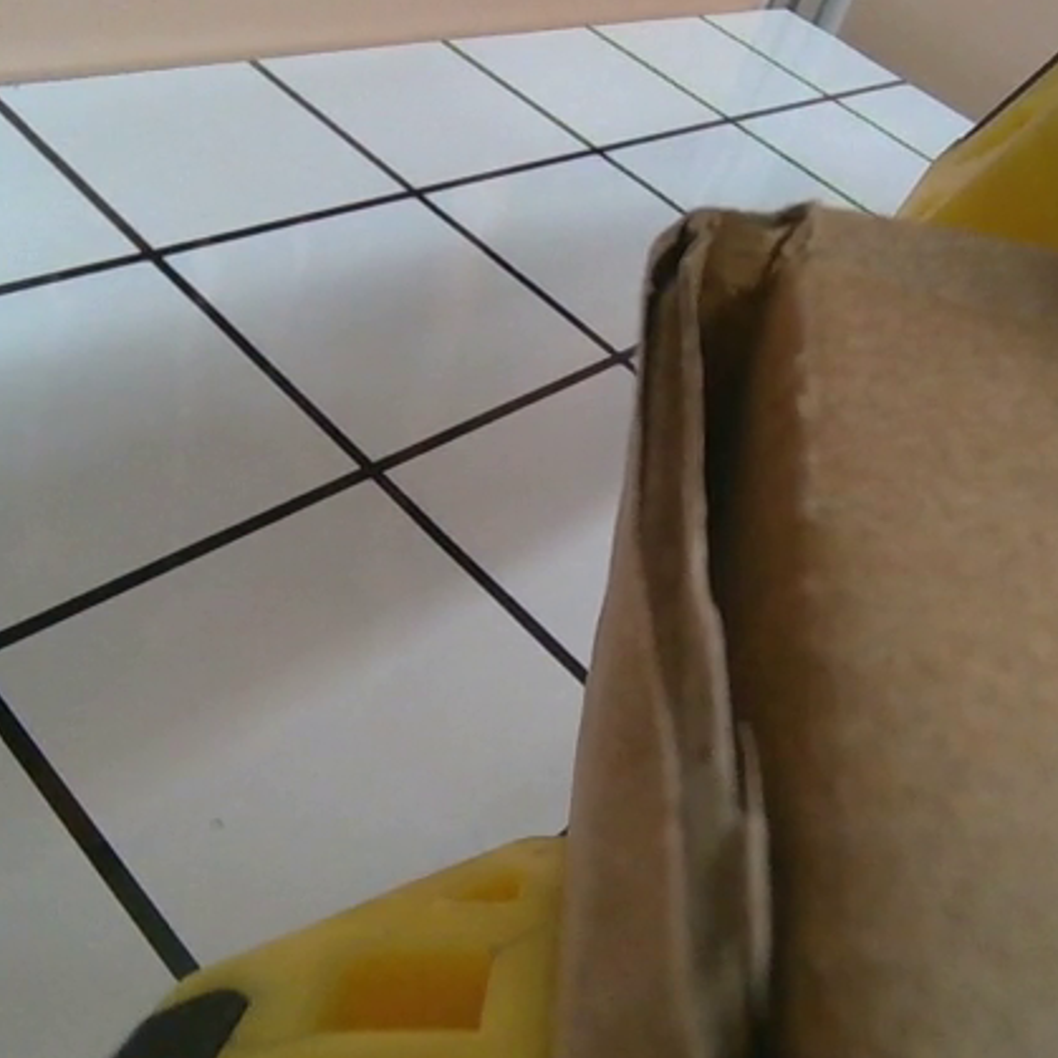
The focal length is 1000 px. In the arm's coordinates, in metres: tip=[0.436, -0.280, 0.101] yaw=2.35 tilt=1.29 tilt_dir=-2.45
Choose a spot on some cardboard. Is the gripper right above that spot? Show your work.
Cardboard: at (1003, 529)
Spot straight below the gripper: (583, 884)
Offset right in the picture: about 0.012 m
Offset up in the picture: about 0.001 m
Picture right, in the arm's axes = (cos(yaw), sin(yaw)) = (cos(2.35), sin(2.35)) = (-0.703, 0.711)
Picture up, in the arm's axes = (-sin(yaw), cos(yaw)) = (-0.711, -0.703)
Move = offset right * picture right + offset up * picture up = 0.012 * (-0.703, 0.711) + 0.001 * (-0.711, -0.703) = (-0.009, 0.008) m
Goal = tip + move = (0.436, -0.280) + (-0.009, 0.008) = (0.427, -0.272) m
Length of the move = sqrt((-0.009)^2 + 0.008^2) = 0.012 m
Lined up (within 0.02 m)? 0.012 < 0.02, so yes
